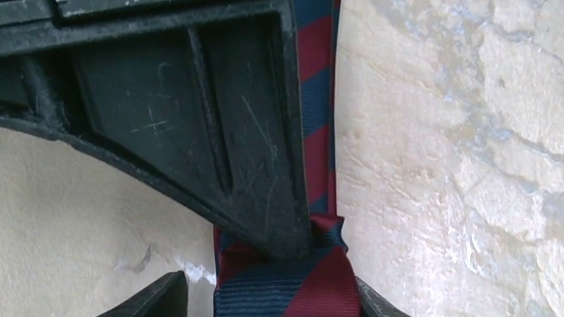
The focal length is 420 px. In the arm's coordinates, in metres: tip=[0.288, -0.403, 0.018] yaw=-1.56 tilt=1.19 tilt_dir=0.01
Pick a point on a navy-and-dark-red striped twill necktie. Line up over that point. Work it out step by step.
Navy-and-dark-red striped twill necktie: at (288, 303)
Where the gripper would land: (263, 288)
Gap right in the picture ≈ 0.008 m
Gap up in the picture ≈ -0.011 m
Picture right, in the arm's axes = (cos(yaw), sin(yaw)) = (cos(-1.56), sin(-1.56)) = (0.011, -1.000)
Picture up, in the arm's axes = (-sin(yaw), cos(yaw)) = (1.000, 0.011)
Move = gap right × picture right + gap up × picture up = 0.008 × (0.011, -1.000) + (-0.011) × (1.000, 0.011) = (-0.011, -0.008) m
New position = tip + move = (0.288, -0.403) + (-0.011, -0.008) = (0.277, -0.411) m
Distance to move = √((-0.011)² + (-0.008)²) = 0.014 m
Already lined up (within 0.02 m)? 0.014 < 0.02, so yes
